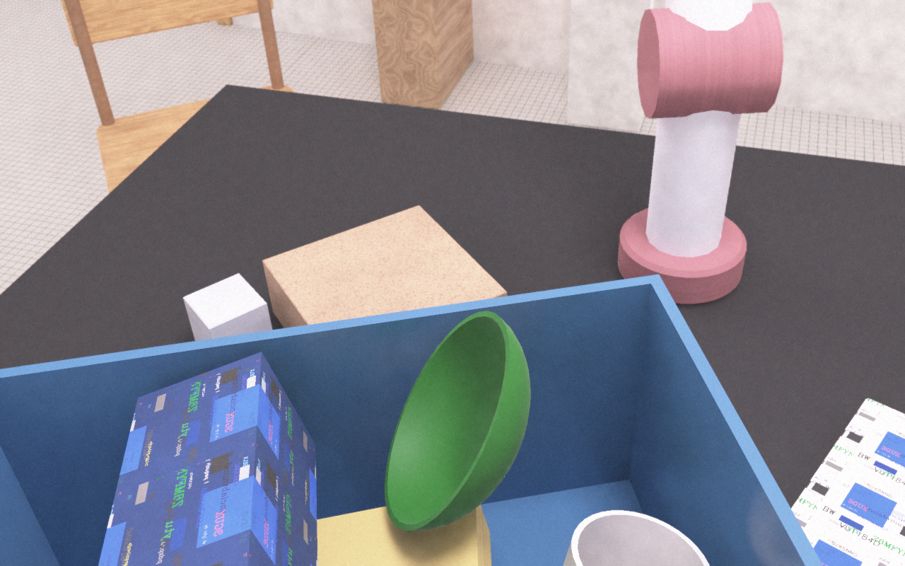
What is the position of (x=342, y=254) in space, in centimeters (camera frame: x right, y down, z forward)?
(-8.7, -2.3, 76.0)

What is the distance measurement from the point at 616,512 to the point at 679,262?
0.328 metres

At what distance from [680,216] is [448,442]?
1.091 ft

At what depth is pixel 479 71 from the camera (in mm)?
3228

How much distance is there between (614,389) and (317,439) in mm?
181

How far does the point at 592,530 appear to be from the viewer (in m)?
0.480

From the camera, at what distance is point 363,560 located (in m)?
0.460

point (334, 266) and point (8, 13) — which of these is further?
point (8, 13)

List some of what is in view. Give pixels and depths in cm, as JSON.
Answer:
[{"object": "bowl", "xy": [459, 426], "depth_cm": 50.6}]

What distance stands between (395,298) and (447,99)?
244.5cm

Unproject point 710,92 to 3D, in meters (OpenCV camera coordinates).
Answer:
(0.181, -0.134, 0.670)

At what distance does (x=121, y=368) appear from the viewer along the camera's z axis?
0.505m

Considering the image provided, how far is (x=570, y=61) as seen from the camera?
9.174ft

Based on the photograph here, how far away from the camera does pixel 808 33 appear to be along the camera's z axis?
2796mm

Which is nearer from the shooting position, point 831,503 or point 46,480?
point 46,480

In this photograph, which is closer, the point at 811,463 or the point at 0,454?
the point at 0,454

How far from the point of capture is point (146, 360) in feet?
1.654

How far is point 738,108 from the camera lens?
27.06 inches
